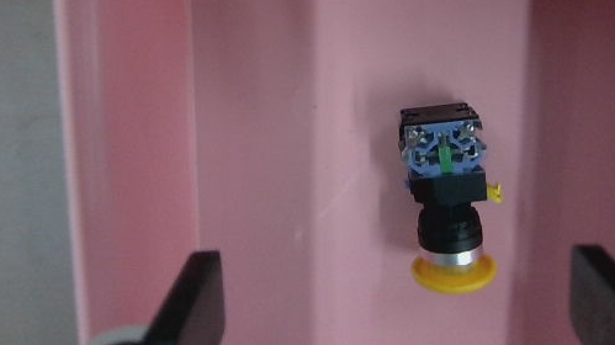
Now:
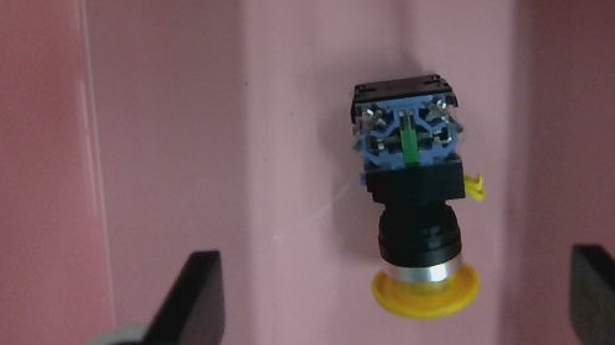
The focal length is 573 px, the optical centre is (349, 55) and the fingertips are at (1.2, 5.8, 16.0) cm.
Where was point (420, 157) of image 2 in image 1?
[453, 168]
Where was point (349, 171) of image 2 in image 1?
[393, 177]
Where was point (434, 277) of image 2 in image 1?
[461, 262]
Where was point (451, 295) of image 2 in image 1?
[475, 275]
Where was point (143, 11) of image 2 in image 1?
[238, 49]
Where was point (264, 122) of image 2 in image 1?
[328, 137]
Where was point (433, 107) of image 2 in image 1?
[463, 130]
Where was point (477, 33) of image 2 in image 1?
[498, 71]
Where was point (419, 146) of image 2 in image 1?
[452, 159]
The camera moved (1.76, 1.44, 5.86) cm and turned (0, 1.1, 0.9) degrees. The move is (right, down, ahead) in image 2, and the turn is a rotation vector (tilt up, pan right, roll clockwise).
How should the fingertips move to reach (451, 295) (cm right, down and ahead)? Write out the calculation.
Match in image 1: (475, 275)
Lens distortion: small
With the camera's turn undone = (475, 275) rotated by (0, -1.1, -0.9) degrees = (467, 272)
Shift in y = 272 - 295 = -23 px
Pixels from centre = 272 - 55 = 217 px
Depth = (focal length * move down - pixels from centre * move ahead) / shift = (573 * 1.44 - 217 * 5.86) / (-23) = (825.12 - 1271.62) / (-23) = -446.5 / (-23) = 19.4 cm
Right of the camera = (x - centre x) * depth / focal length = (451 - 349) * 19.4 / 573 = 3.5 cm
Down from the camera = (y - centre y) * depth / focal length = (295 - 55) * 19.4 / 573 = 8.1 cm
From the fingertips = (right, down, depth) - fingertips = (3.5, 8.1, 19.4) - (1.2, 5.8, 16.0) = (2.3, 2.3, 3.4) cm
If I closed now, would that point be between the fingertips? no
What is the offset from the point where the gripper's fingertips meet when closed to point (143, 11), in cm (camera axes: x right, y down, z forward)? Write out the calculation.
Match in image 1: (238, 49)
Lens distortion: small
With the camera's turn undone = (238, 49) rotated by (0, -1.1, -0.9) degrees = (226, 51)
Shift in x = 226 - 143 = 83 px
Pixels from centre = 226 - 349 = -123 px
Depth = (focal length * move right - pixels from centre * move ahead) / shift = (573 * 1.76 - (-123) * 5.86) / 83 = (1008.48 - (-720.78)) / 83 = 1729.26 / 83 = 20.8 cm
Right of the camera = (x - centre x) * depth / focal length = (143 - 349) * 20.8 / 573 = -7.5 cm
Down from the camera = (y - centre y) * depth / focal length = (11 - 55) * 20.8 / 573 = -1.6 cm
From the fingertips = (right, down, depth) - fingertips = (-7.5, -1.6, 20.8) - (1.2, 5.8, 16.0) = (-8.7, -7.4, 4.8) cm
If I closed now, would that point be between the fingertips? no
